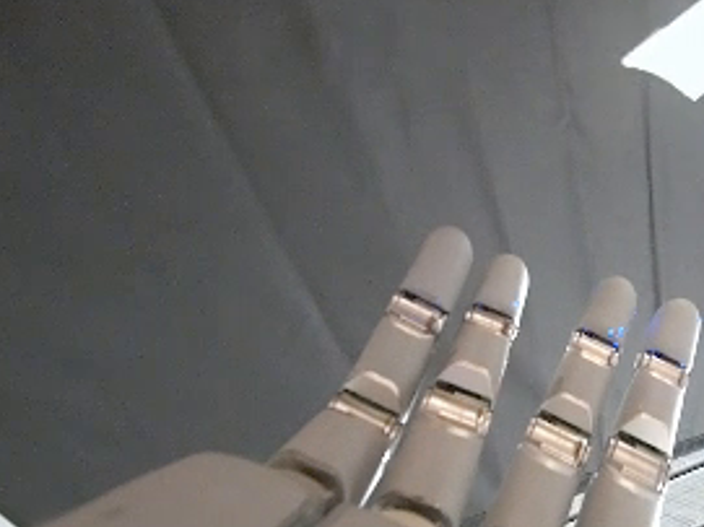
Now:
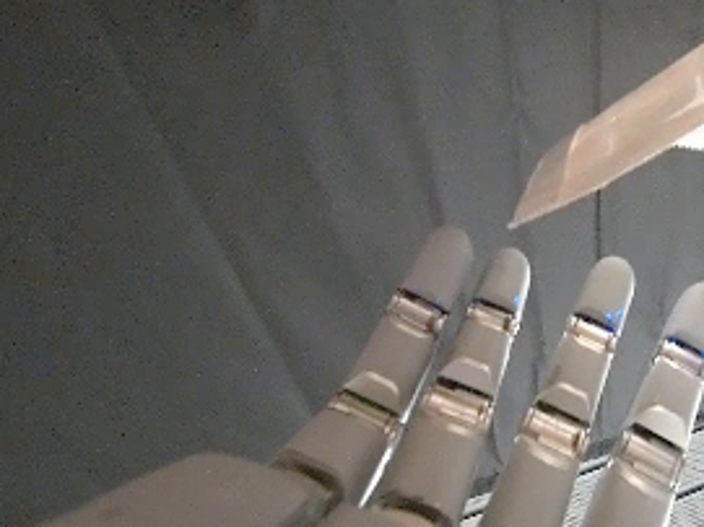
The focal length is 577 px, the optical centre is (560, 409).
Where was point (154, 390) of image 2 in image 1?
[221, 372]
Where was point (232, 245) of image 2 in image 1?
[291, 226]
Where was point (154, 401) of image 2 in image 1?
[221, 383]
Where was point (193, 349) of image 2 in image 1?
[256, 331]
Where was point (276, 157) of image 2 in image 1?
[331, 136]
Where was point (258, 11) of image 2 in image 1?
out of view
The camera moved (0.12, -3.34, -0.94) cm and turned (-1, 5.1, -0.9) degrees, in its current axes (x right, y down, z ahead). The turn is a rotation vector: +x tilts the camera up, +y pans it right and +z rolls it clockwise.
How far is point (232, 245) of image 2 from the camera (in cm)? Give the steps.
Match in image 1: (291, 226)
Lens distortion: small, but non-square pixels can throw off triangulation
Estimated depth ≈ 50.6 cm
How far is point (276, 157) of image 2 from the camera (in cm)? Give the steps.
Match in image 1: (331, 136)
Lens distortion: small, but non-square pixels can throw off triangulation
Estimated depth ≈ 47.5 cm
